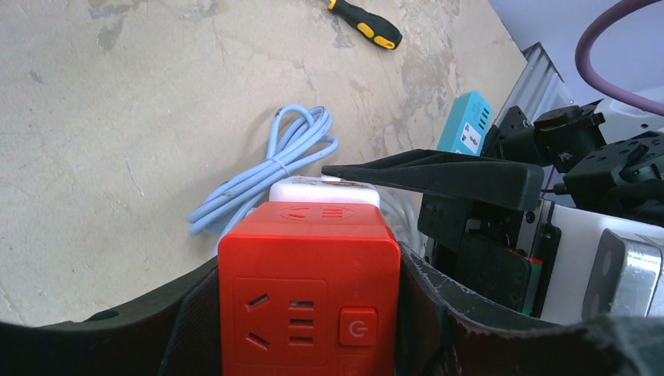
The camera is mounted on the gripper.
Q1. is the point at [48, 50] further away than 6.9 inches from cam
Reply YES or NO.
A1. YES

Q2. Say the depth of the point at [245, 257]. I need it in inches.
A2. 4.1 inches

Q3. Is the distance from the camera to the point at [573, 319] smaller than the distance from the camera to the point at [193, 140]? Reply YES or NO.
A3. YES

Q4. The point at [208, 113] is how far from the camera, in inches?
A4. 12.3 inches

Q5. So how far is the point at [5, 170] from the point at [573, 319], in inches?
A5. 14.0 inches

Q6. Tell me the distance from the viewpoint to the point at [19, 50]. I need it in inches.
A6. 9.8 inches

